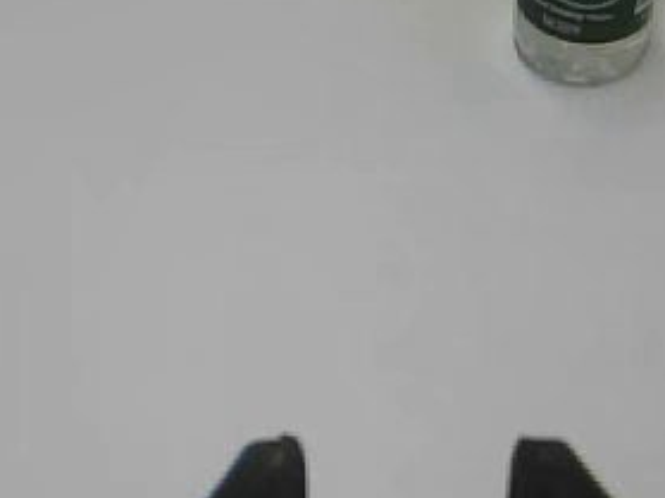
**Question:** Measure the straight-line distance from pixel (x=151, y=89) to pixel (x=70, y=3). I need it in centimeters.
**Answer:** 7.2 cm.

**Question:** What is the direct line distance between pixel (x=125, y=244) and pixel (x=647, y=277)? I need it in centimeters.
**Answer:** 19.7 cm.

**Question:** Camera distance of pixel (x=578, y=222)? I need it in centimeters.
**Answer:** 44.9 cm.

**Question:** Has pixel (x=70, y=3) got more than 30 cm of space between it and the camera? Return a boolean.
**Answer:** True

**Question:** Say the depth of pixel (x=647, y=277). I need it in centimeters.
**Answer:** 43.1 cm.

**Question:** I want to know how far pixel (x=601, y=13) is from the camera. I need it in centimeters.
**Answer:** 46.7 cm.

**Question:** Give the 3D distance separating pixel (x=578, y=222) and pixel (x=601, y=13). I need it in centimeters.
**Answer:** 8.8 cm.

**Question:** What's the camera depth reading for pixel (x=151, y=89)? I need it in centimeters.
**Answer:** 50.6 cm.

